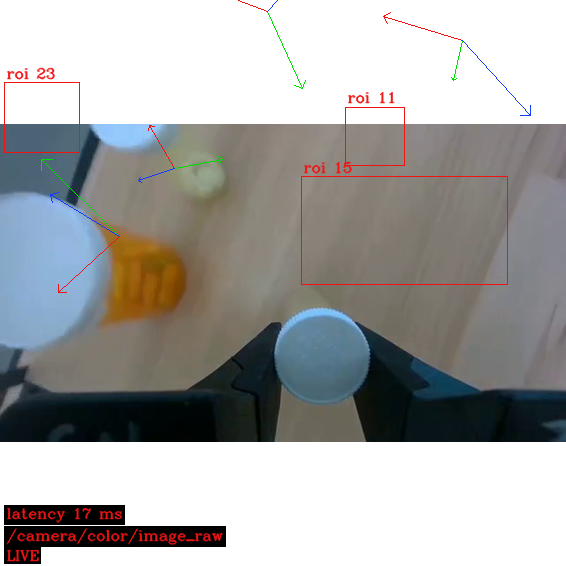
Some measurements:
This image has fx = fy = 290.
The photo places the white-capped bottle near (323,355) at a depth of 7.8 cm.
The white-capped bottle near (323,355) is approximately 2.7 cm in width.
